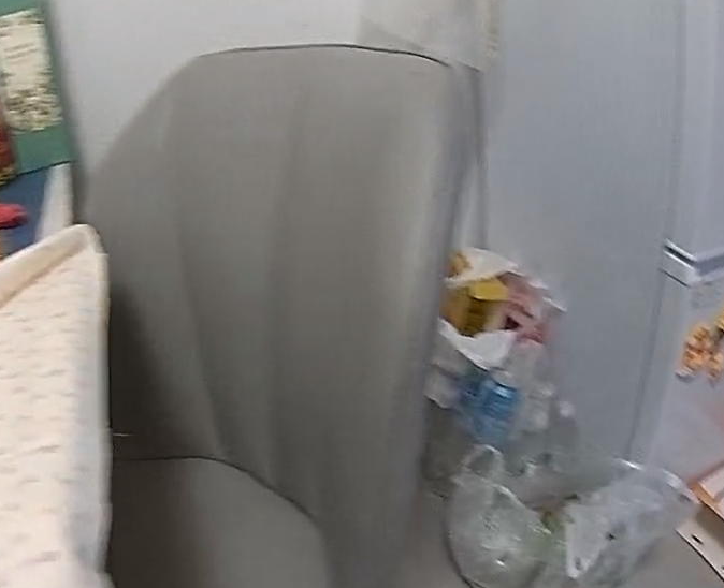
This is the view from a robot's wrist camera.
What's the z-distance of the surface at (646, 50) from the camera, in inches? About 31.3 inches
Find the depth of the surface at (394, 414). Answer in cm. About 45.2 centimetres
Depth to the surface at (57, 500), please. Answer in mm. About 315 millimetres
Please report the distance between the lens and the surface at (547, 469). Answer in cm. About 110.9 centimetres
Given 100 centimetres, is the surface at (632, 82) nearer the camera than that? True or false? True
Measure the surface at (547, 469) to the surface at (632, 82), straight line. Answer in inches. About 26.1 inches
